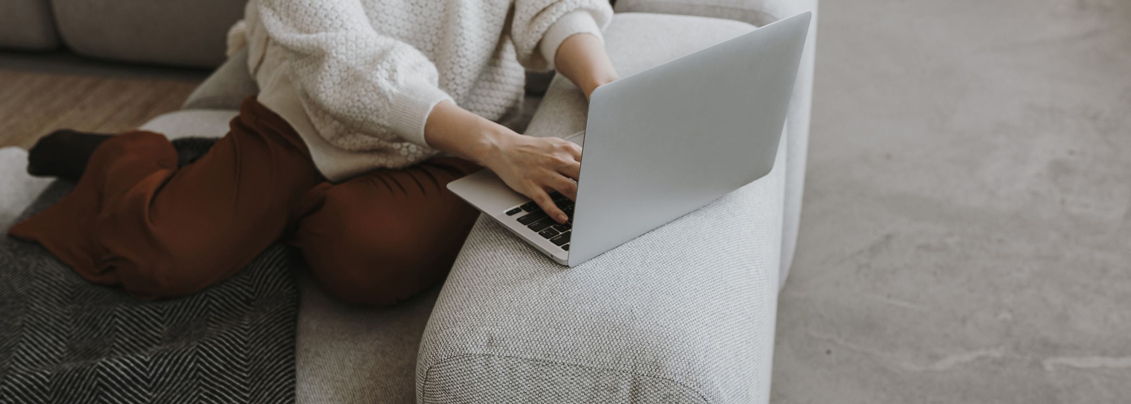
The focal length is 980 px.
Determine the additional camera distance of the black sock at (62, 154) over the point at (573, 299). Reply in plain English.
Around 58 centimeters deeper.
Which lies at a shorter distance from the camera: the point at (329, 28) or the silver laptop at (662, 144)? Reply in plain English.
The silver laptop at (662, 144) is in front.
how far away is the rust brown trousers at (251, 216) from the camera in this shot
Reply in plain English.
137 centimeters or so.
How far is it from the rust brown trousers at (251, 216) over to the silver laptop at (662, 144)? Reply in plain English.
~66 centimeters
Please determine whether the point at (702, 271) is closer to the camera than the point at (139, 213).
Yes.
